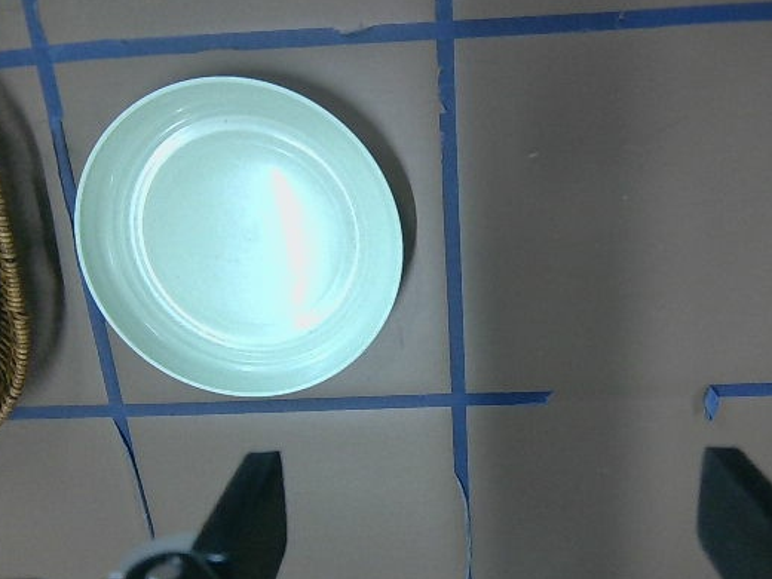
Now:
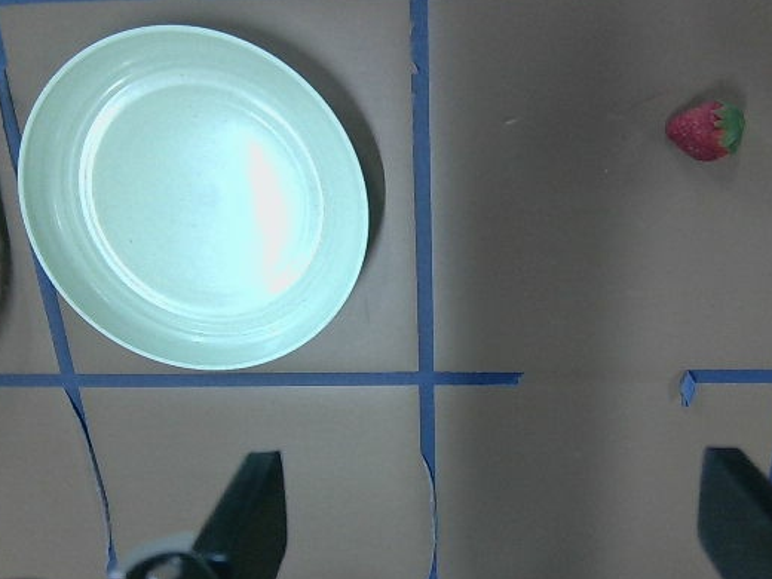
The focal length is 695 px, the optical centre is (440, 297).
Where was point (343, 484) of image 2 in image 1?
[380, 505]
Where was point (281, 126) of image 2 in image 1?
[318, 166]
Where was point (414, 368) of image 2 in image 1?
[447, 391]
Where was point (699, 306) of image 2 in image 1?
[719, 323]
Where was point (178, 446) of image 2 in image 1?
[221, 471]
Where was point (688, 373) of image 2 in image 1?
[711, 388]
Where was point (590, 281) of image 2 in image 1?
[613, 302]
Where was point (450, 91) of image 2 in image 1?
[476, 128]
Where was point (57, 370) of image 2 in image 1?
[106, 401]
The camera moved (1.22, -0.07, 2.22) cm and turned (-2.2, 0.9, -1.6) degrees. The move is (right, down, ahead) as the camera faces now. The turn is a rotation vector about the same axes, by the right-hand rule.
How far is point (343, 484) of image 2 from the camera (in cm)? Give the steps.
In image 1: (380, 505)
Lens distortion: small
Corrected for the turn = (380, 505) rotated by (2.2, -0.9, 1.6) degrees = (364, 475)
Shift in x = 364 - 343 = 21 px
Pixels from centre = 364 - 440 = -76 px
Depth = (focal length * move right - pixels from centre * move ahead) / shift = (695 * 1.22 - (-76) * 2.22) / 21 = (847.9 - (-168.72)) / 21 = 1016.62 / 21 = 48.4 cm
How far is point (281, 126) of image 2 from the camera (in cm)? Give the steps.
In image 1: (318, 166)
Lens distortion: small
Corrected for the turn = (318, 166) rotated by (2.2, -0.9, 1.6) degrees = (310, 134)
Shift in x = 310 - 281 = 29 px
Pixels from centre = 310 - 440 = -130 px
Depth = (focal length * move right - pixels from centre * move ahead) / shift = (695 * 1.22 - (-130) * 2.22) / 29 = (847.9 - (-288.6)) / 29 = 1136.5 / 29 = 39.2 cm
